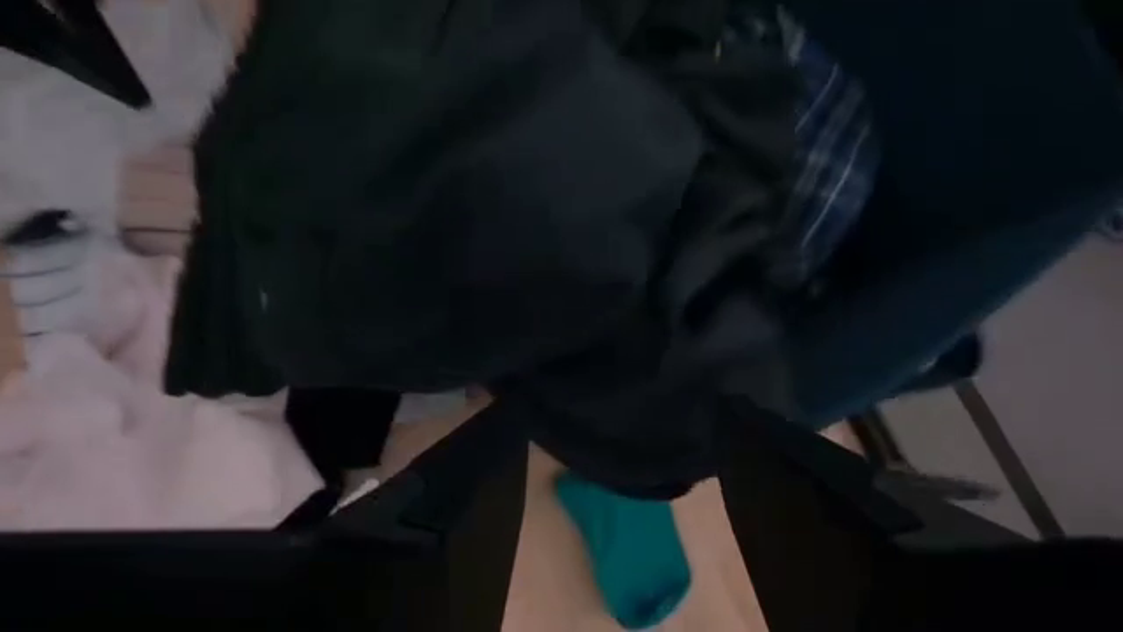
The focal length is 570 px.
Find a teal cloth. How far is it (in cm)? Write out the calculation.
Pixel: (641, 571)
Edges: (591, 558), (673, 521)
Span in the image = sqrt((673 - 591)**2 + (558 - 521)**2) = 90 px
Real span ~ 6.6 cm
Distance from the camera = focal length * real span / span in the image = 570 * 6.6 / 90 = 41.8 cm
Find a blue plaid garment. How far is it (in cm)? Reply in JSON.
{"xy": [836, 141], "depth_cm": 34.1}
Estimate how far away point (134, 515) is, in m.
0.31
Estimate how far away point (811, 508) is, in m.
0.07
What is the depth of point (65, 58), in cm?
29.6
